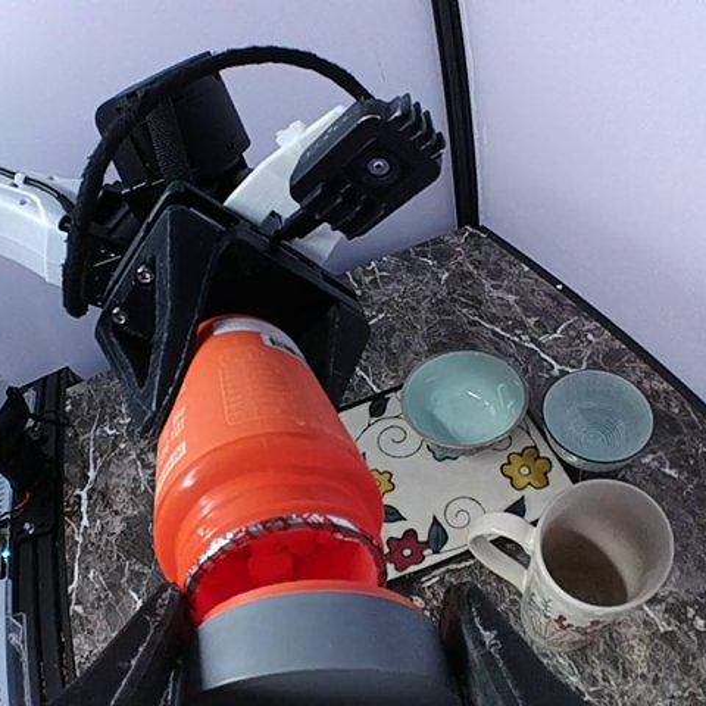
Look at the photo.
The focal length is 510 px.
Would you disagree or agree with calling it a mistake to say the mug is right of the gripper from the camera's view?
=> disagree
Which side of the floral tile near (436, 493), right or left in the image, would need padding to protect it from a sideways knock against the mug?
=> right
